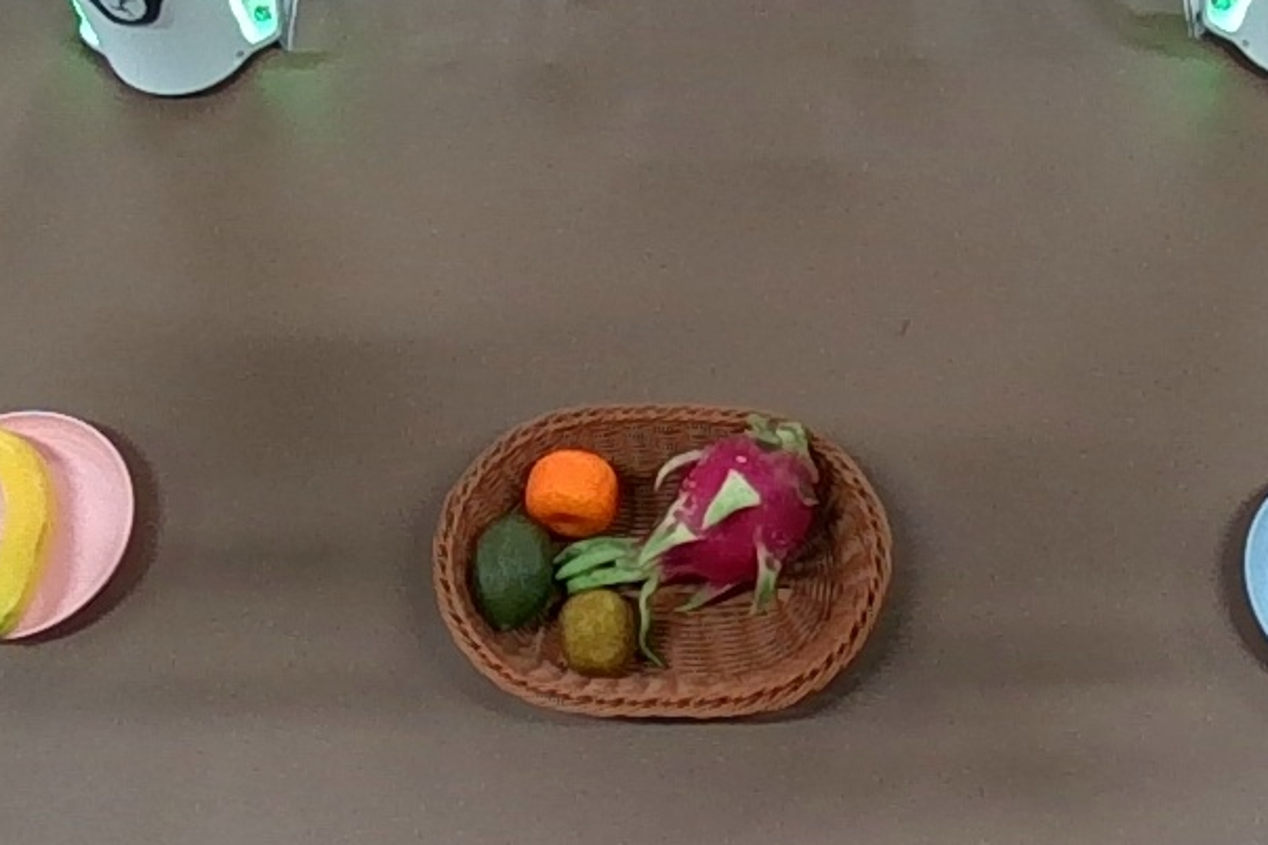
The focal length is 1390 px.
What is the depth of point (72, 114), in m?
1.29
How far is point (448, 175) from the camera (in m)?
1.26
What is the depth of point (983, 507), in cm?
113.9
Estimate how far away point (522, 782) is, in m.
1.06
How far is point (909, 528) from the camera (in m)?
1.13
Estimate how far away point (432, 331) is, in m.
1.21
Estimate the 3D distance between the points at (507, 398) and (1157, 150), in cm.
62.7
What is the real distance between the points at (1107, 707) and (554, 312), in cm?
56.7
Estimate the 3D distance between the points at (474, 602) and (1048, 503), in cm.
46.9
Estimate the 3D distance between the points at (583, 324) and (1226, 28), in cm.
65.4
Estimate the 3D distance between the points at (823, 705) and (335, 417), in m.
0.48
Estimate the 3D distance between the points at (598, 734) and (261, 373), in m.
0.44
